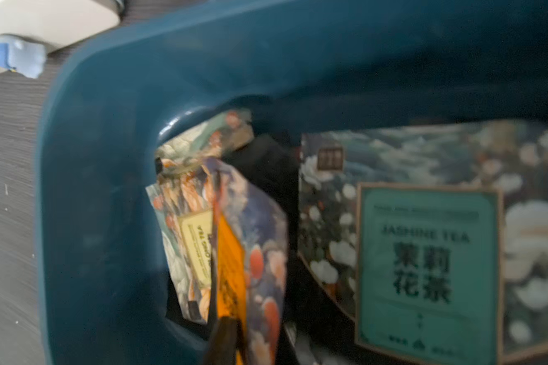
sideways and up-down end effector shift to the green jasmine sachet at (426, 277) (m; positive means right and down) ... (0.05, -0.03)
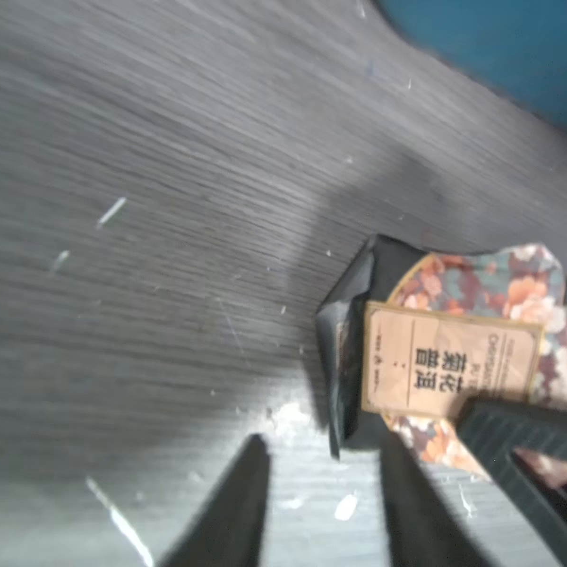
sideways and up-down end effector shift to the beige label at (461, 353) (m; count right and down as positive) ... (0.04, -0.03)
